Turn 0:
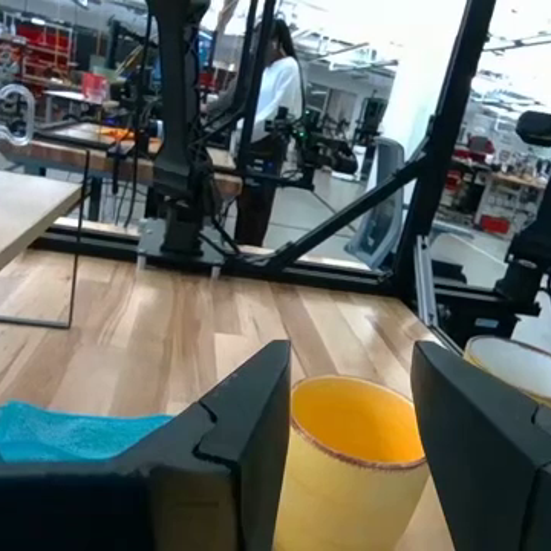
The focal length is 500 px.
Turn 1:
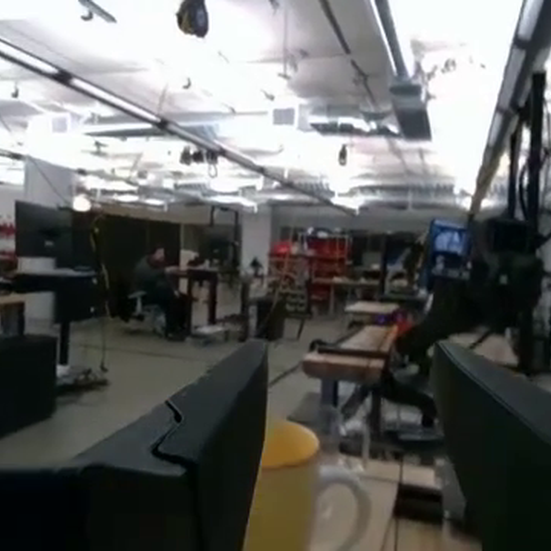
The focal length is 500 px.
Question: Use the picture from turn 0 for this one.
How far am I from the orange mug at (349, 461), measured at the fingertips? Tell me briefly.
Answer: About 14.8 centimeters.

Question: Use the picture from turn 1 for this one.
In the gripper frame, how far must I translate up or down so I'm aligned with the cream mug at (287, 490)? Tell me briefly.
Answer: Moving 14.5 centimeters down aligns it.

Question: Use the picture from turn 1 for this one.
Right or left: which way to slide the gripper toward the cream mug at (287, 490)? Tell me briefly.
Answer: The cream mug at (287, 490)? left.

